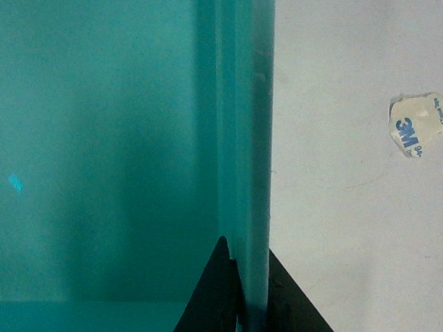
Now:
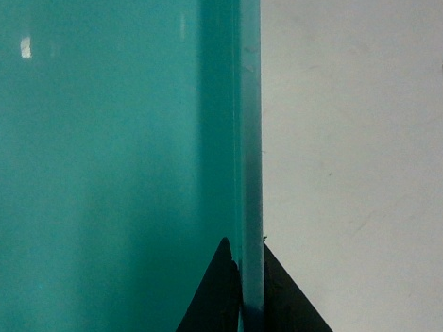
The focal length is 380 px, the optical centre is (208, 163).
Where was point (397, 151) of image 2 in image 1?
[317, 222]
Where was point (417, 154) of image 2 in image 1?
[343, 226]
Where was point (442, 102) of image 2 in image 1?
[384, 159]
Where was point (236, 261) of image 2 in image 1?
on the gripper
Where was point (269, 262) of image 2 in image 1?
on the gripper
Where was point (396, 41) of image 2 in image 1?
[328, 69]
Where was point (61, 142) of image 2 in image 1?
out of view
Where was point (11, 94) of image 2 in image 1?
out of view
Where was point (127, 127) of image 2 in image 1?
out of view
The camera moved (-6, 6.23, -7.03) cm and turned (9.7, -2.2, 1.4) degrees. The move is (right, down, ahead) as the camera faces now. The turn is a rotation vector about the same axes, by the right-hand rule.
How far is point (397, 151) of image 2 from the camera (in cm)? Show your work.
Same point in image 1: (317, 222)
Lens distortion: small
With the camera's turn undone = (317, 222) rotated by (-9.7, 2.2, -1.4) degrees = (340, 288)
Parallax in y = 288 - 151 = 137 px
Pixels from centre = 288 - 163 = 125 px
Depth = (focal length * move down - pixels from centre * move ahead) / parallax = (380 * 6.23 - 125 * (-7.03)) / 137 = (2367.4 - (-878.75)) / 137 = 3246.15 / 137 = 23.7 cm
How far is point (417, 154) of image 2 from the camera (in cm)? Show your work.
Same point in image 1: (343, 226)
Lens distortion: small
With the camera's turn undone = (343, 226) rotated by (-9.7, 2.2, -1.4) degrees = (368, 292)
Parallax in y = 292 - 154 = 138 px
Pixels from centre = 292 - 163 = 129 px
Depth = (focal length * move down - pixels from centre * move ahead) / parallax = (380 * 6.23 - 129 * (-7.03)) / 138 = (2367.4 - (-906.87)) / 138 = 3274.27 / 138 = 23.7 cm
